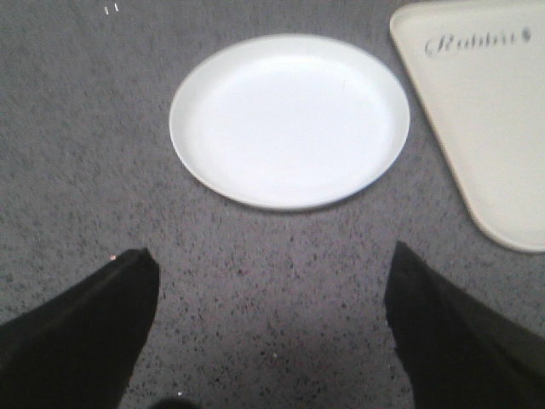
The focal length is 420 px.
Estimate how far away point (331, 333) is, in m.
0.245
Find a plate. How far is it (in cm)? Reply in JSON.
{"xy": [290, 121], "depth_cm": 34.4}
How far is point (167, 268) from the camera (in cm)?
27.4
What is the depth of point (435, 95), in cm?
34.7
